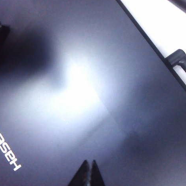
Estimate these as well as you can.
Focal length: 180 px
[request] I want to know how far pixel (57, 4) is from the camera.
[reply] 173 millimeters.
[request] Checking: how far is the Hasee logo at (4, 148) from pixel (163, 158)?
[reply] 150 millimeters.
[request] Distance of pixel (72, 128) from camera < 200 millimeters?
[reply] Yes.
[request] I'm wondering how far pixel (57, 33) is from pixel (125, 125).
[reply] 106 millimeters.
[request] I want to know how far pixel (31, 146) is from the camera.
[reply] 177 millimeters.
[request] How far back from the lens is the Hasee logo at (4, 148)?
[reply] 186 millimeters.
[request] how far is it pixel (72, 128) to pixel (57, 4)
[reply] 116 millimeters.
